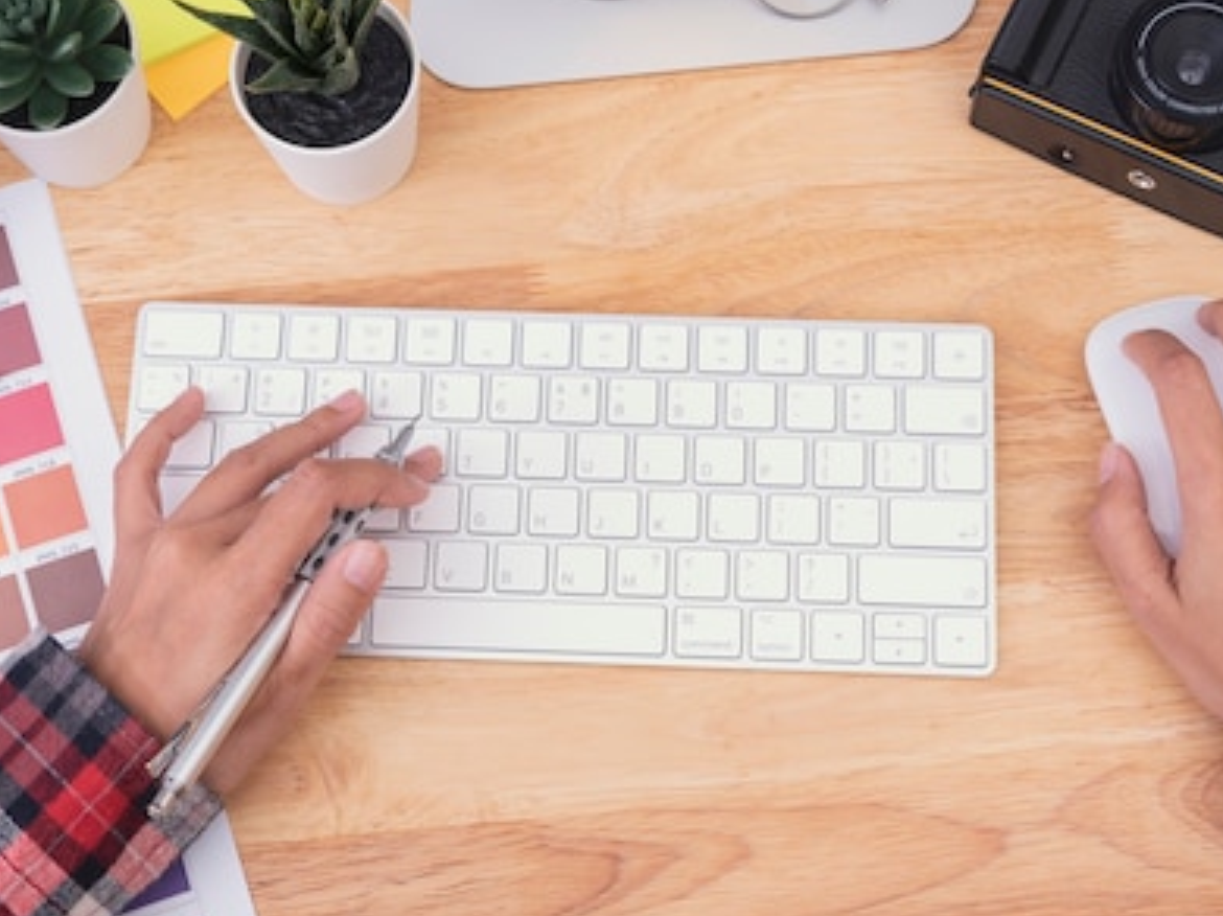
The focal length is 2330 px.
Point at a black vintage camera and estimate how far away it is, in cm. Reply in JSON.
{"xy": [1177, 83], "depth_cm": 73.6}
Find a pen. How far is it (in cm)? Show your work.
Pixel: (255, 660)
Opposite edges: (152, 817), (415, 421)
Size in pixels = sqrt((415 - 152)**2 + (817 - 421)**2) = 475 px
Real size ~ 14.1 cm
Distance from the camera = focal length * real size / size in pixels = 2330 * 14.1 / 475 = 69.2 cm
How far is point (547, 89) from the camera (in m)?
0.795
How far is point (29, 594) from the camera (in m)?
0.734
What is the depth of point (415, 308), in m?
0.761
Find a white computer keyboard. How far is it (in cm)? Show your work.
Pixel: (638, 478)
Opposite edges: (130, 396), (989, 534)
Size in pixels = sqrt((989 - 130)**2 + (534 - 396)**2) = 870 px
Real size ~ 27.5 cm
Distance from the camera = focal length * real size / size in pixels = 2330 * 27.5 / 870 = 73.6 cm
